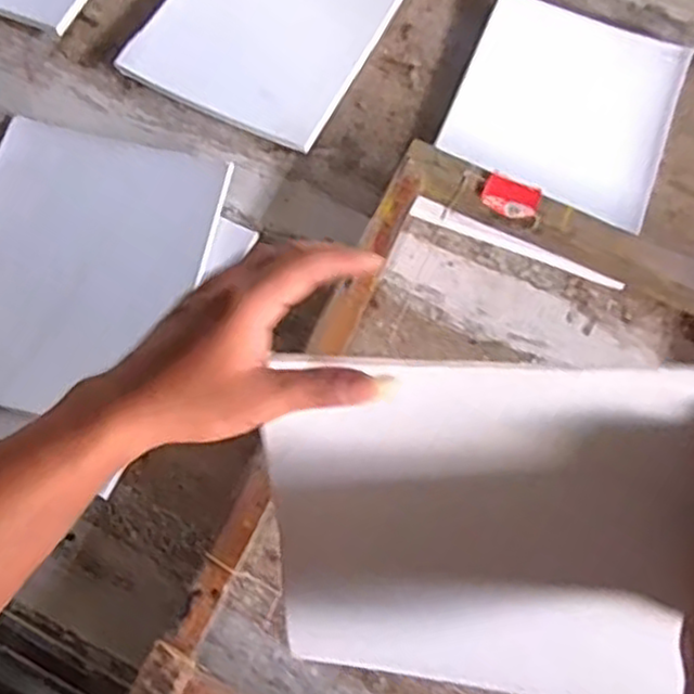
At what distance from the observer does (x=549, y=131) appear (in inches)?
30.24

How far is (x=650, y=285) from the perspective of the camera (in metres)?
0.716

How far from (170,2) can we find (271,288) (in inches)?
19.33

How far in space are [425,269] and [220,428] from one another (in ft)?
1.204

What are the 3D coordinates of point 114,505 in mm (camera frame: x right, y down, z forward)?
(-195, 132, 635)

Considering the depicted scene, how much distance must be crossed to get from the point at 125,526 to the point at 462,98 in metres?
0.514

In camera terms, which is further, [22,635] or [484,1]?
[484,1]

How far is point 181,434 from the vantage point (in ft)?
1.293

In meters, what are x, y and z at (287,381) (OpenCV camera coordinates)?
(-0.032, 0.017, 0.407)

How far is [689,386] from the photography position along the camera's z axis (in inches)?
16.69

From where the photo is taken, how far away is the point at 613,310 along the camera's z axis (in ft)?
2.415

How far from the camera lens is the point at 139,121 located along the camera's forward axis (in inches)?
28.70

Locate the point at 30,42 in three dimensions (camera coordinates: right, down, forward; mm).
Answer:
(-326, -315, 741)

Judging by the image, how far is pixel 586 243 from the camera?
0.704 metres

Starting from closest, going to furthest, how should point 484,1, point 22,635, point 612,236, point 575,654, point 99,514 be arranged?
1. point 575,654
2. point 22,635
3. point 99,514
4. point 612,236
5. point 484,1

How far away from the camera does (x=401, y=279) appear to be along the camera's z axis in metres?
0.722

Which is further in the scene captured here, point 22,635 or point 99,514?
point 99,514

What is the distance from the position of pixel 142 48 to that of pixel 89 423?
0.487 m

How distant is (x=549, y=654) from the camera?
0.505 m

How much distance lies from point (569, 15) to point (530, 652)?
24.02 inches

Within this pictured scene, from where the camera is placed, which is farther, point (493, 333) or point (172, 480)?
point (493, 333)

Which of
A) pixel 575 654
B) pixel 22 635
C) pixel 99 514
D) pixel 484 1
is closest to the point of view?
pixel 575 654

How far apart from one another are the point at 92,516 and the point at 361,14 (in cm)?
54.4
